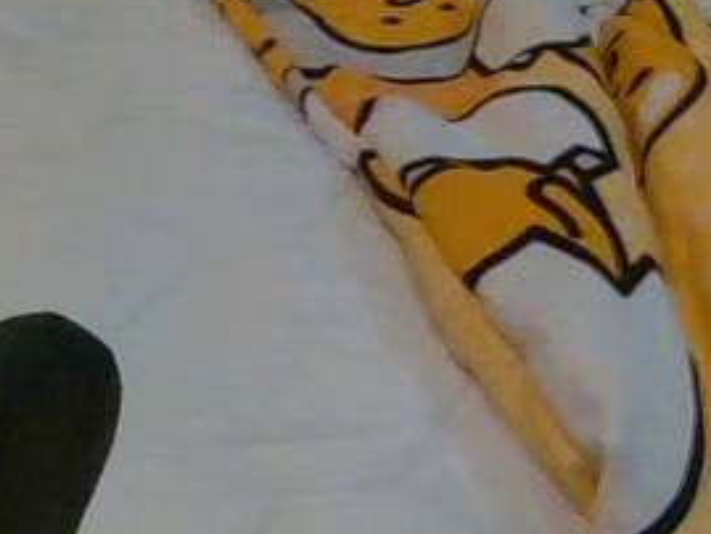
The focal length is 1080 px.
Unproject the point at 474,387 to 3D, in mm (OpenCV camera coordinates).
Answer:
(42, 42, 376)

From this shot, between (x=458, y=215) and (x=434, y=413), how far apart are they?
0.237ft

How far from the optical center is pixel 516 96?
0.450 metres

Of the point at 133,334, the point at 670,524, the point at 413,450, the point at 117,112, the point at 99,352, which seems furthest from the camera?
the point at 117,112

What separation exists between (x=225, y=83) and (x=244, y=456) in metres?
0.252

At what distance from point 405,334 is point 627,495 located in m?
0.115

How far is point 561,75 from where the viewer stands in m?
0.449

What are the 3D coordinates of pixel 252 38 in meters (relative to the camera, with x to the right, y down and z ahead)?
(-0.054, -0.120, 0.571)

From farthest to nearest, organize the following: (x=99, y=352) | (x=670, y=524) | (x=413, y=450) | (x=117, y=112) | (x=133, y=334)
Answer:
1. (x=117, y=112)
2. (x=133, y=334)
3. (x=413, y=450)
4. (x=670, y=524)
5. (x=99, y=352)

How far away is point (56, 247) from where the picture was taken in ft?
1.431

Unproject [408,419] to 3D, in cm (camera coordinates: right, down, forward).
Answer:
(1.8, 5.2, 36.3)

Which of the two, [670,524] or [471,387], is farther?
[471,387]

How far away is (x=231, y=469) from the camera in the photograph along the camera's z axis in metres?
0.345

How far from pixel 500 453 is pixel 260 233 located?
14.7 centimetres

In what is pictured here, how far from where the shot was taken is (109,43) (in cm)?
58.2

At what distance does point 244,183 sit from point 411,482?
0.180m

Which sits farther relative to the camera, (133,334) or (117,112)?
(117,112)

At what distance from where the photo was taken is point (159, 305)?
16.05 inches

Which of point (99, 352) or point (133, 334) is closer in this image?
point (99, 352)

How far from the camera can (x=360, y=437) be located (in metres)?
0.356

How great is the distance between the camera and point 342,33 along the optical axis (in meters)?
0.563

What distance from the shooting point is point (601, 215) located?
37.5cm

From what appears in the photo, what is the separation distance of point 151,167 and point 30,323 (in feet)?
1.297
